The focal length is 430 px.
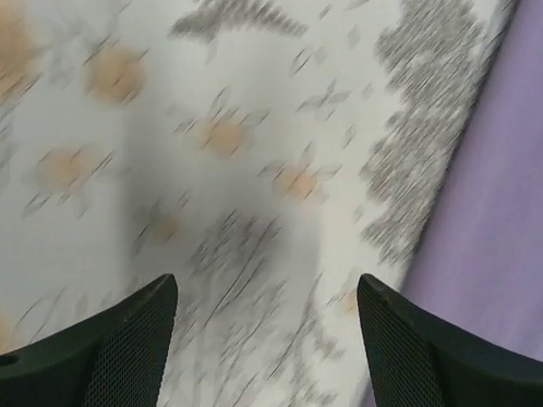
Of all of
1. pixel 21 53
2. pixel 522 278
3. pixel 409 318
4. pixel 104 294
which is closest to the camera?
pixel 409 318

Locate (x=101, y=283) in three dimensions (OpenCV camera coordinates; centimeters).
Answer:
(-6.4, 3.0, 16.0)

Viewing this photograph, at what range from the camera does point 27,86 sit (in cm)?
14.2

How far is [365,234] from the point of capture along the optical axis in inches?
7.29

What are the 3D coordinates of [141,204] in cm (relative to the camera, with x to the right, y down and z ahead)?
(-4.8, 0.0, 15.8)

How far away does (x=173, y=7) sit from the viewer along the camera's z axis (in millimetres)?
149

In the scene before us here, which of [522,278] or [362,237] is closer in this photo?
[362,237]

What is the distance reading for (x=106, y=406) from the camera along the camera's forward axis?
0.09 m

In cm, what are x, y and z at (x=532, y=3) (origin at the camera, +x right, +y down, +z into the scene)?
(11.0, -8.4, 18.4)

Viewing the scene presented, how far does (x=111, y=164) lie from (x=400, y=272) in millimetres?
130

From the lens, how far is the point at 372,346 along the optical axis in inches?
5.00

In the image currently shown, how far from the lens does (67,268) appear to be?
155 millimetres

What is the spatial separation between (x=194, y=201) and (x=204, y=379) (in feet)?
0.25

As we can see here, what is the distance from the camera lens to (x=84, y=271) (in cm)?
15.7

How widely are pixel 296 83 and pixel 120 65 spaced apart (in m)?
0.06

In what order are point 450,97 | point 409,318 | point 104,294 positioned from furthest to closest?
1. point 450,97
2. point 104,294
3. point 409,318

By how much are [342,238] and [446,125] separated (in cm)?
6.6

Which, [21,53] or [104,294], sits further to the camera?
[104,294]

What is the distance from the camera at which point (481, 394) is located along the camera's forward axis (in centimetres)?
6.1

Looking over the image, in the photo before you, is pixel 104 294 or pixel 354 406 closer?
pixel 104 294

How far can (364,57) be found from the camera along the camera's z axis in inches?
6.71

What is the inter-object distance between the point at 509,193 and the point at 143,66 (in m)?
0.17

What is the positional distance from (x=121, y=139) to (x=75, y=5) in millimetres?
45
